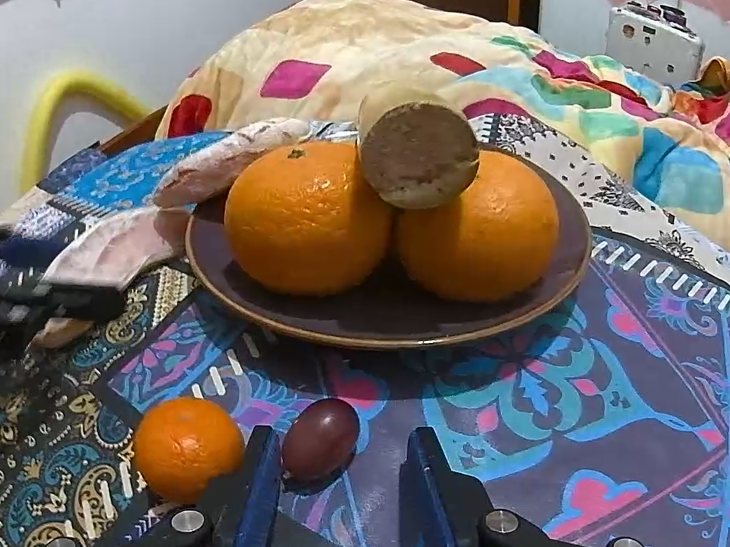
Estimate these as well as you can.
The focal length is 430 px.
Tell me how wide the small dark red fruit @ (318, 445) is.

0.8 in.

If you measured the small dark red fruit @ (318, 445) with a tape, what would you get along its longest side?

1.1 in.

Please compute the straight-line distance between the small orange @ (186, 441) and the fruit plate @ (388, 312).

3.5 in.

